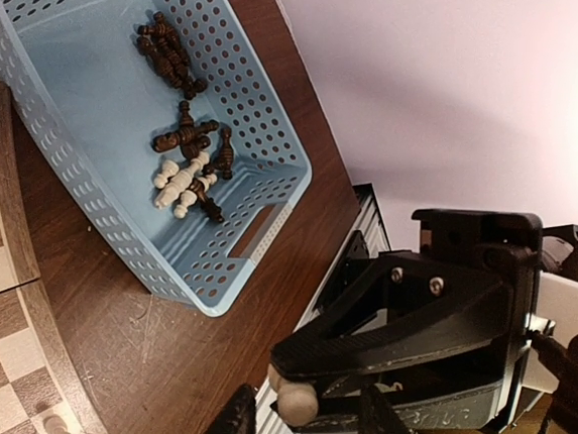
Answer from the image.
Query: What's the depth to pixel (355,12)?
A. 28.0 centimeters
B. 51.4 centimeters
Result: B
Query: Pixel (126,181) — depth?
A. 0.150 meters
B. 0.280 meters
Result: B
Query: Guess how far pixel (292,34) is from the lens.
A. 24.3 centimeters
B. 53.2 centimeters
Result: B
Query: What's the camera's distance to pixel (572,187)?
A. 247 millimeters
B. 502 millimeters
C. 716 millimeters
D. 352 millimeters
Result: B
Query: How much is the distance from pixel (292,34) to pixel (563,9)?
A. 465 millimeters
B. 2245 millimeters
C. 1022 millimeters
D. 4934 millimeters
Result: A
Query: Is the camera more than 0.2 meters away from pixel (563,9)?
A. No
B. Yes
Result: B
